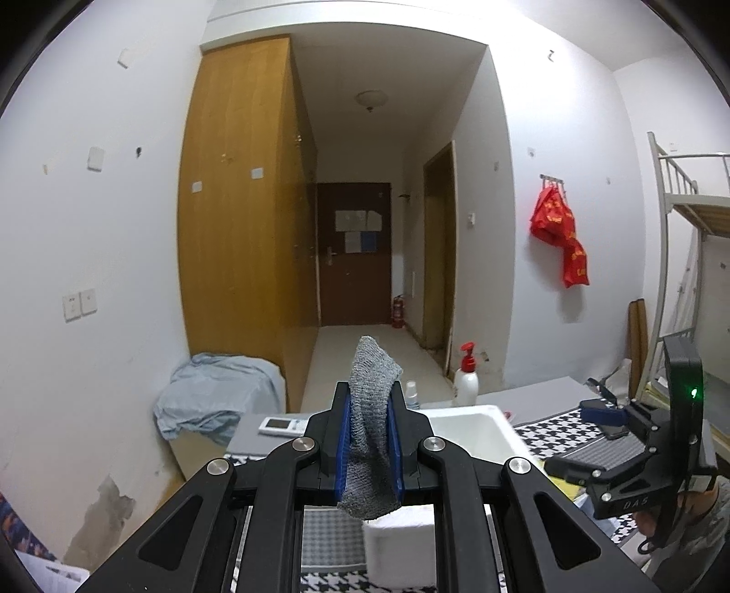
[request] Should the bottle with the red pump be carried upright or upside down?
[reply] Upright
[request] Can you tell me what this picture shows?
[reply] A black gripper holds a grey knitted item over a white container on a table, in a white-walled room with a tall cupboard, a hallway leading to a dark door, and a bunk bed on the right.
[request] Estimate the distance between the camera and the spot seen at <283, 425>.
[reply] 0.54 m
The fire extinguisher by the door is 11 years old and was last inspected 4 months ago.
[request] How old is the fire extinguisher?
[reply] 11 years old
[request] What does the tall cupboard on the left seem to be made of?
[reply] It seems to be made of wood or a wood-look board.
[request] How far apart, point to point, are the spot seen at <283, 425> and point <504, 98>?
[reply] 1.91 m
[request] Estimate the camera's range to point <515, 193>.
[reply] 1.28 m
